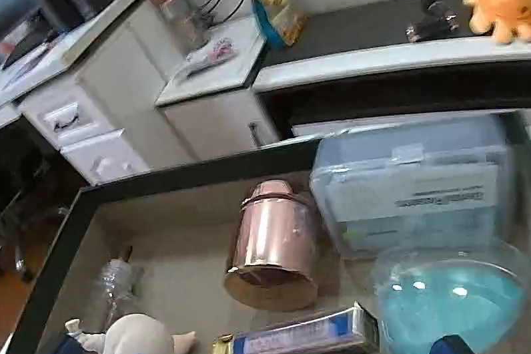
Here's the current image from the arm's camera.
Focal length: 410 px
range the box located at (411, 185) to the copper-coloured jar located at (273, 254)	6.8 cm
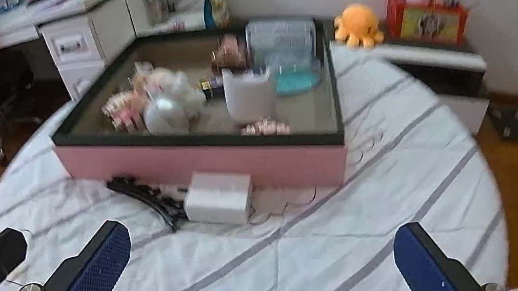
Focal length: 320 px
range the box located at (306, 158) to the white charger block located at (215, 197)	7.9 cm
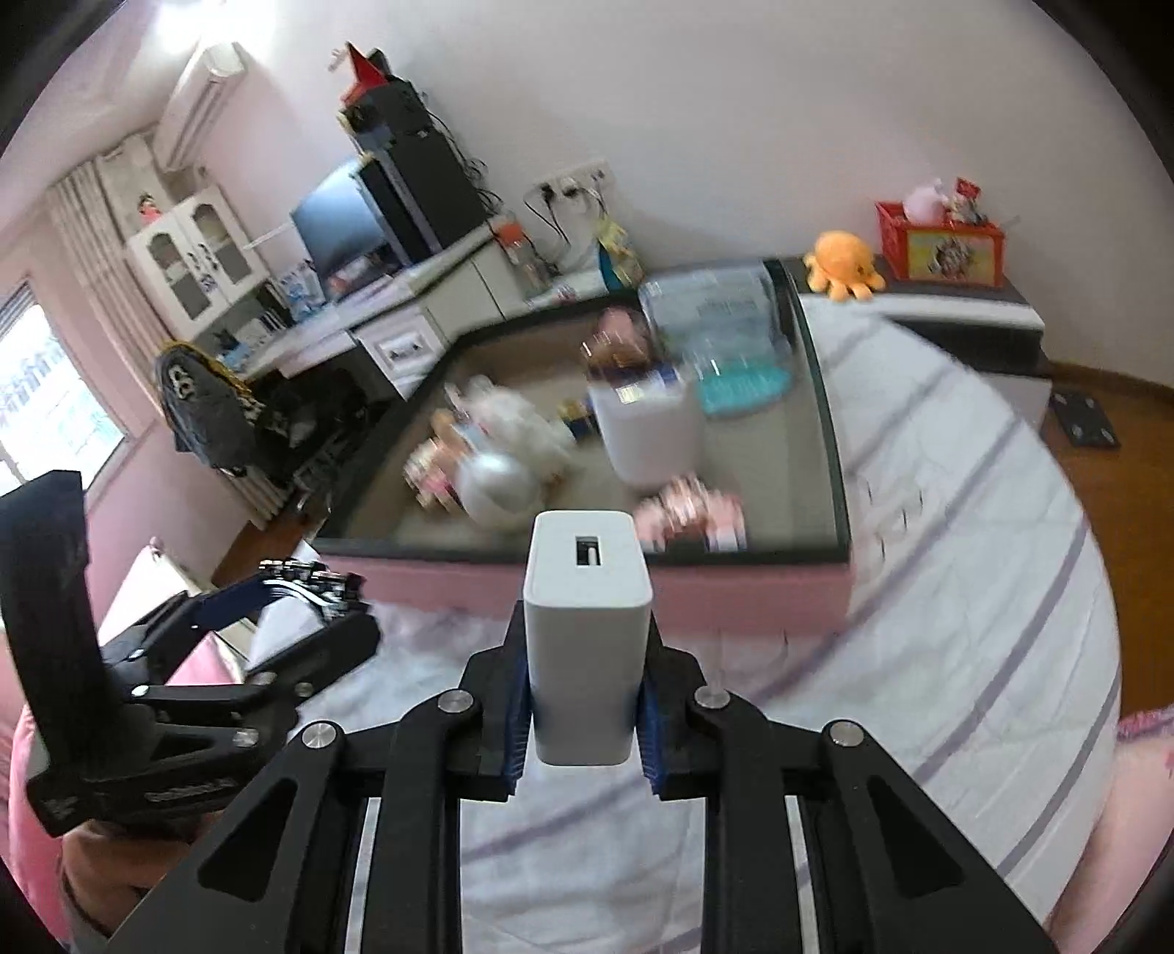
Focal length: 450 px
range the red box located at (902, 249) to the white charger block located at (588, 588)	118.2 cm
